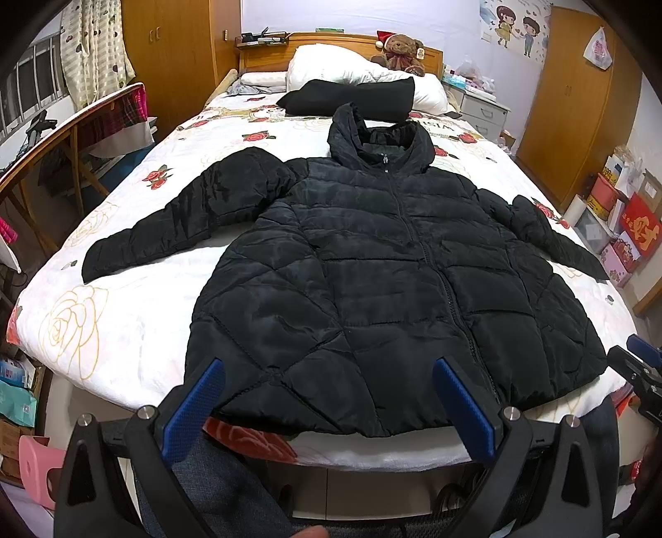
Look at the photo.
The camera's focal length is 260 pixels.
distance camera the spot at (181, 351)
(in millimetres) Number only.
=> 240
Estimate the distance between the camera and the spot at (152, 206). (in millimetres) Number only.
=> 463
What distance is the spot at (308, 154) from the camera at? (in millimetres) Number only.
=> 605
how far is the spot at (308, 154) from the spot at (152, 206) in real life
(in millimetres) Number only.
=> 413
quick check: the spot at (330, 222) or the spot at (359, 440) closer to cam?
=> spot at (359, 440)
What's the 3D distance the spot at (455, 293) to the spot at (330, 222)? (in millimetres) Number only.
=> 196
